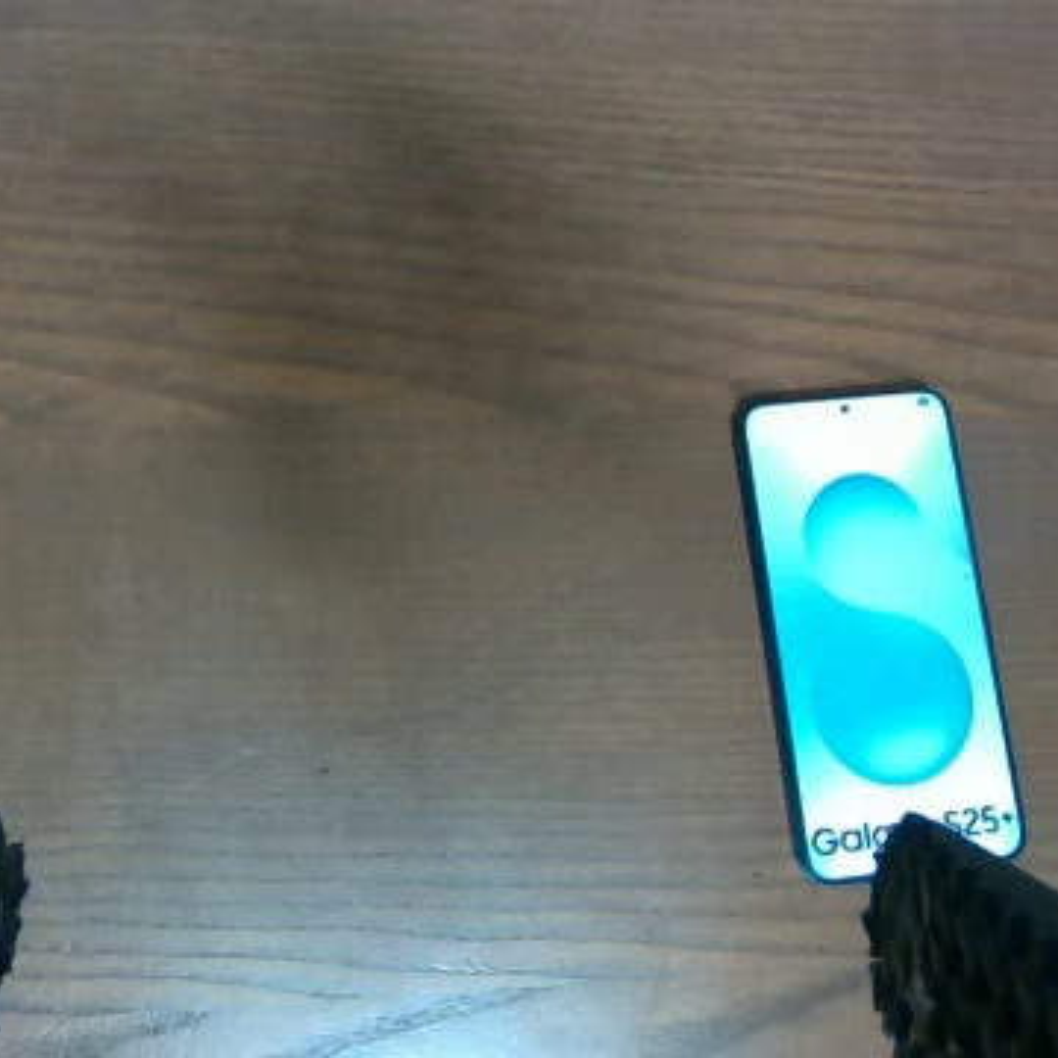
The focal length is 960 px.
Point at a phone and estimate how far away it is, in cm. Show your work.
Location: (862, 545)
Endpoints: (766, 643), (984, 611)
Apparent span = sqrt((984 - 766)^2 + (643 - 611)^2) = 220 px
Real span: about 7.5 cm
Distance = focal length * real span / apparent span = 960 * 7.5 / 220 = 32.7 cm
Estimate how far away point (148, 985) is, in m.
0.282
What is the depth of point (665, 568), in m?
0.317
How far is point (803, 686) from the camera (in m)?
0.308
